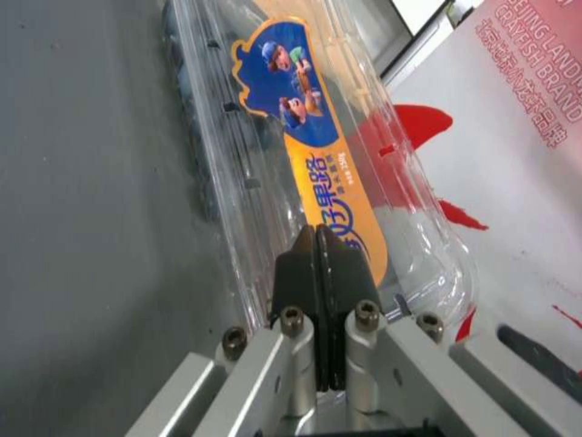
[request] How much distance separates the camera from the spot at (395, 366)? A rough figure will do.
[reply] 3 inches
[request] How much further from the camera does the spot at (387, 50) appear to be than the spot at (173, 124)? A rough figure will do.
[reply] 103 inches
[request] I'd like the distance from the camera to the spot at (405, 32). A rough figure will do.
[reply] 104 inches
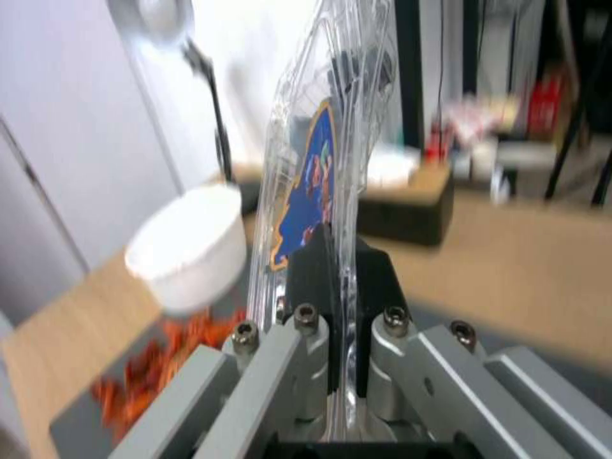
[request] How much distance separates the camera from the spot at (108, 418)? A rough figure will do.
[reply] 18 inches
[request] I'd like the distance from the camera to the spot at (299, 282). A rough figure will do.
[reply] 4 inches
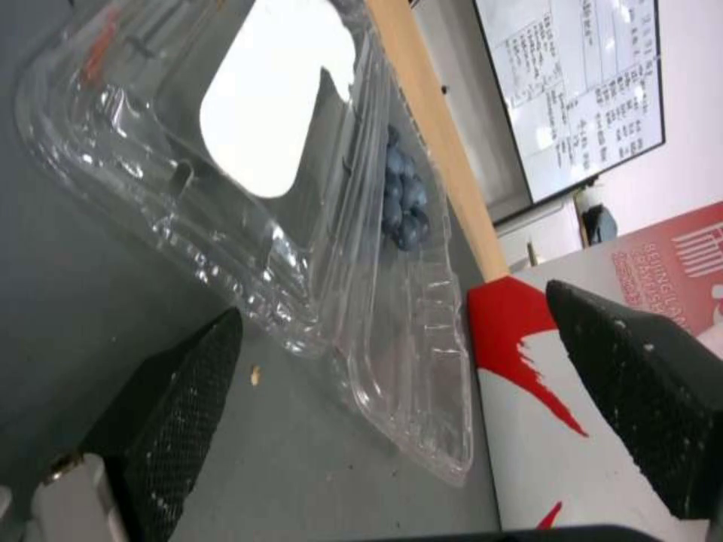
[request] How much distance separates the camera from the spot at (160, 257)? A rough figure will do.
[reply] 5 inches
[request] I'd like the distance from the camera to the spot at (686, 513). A rough figure will do.
[reply] 3 inches
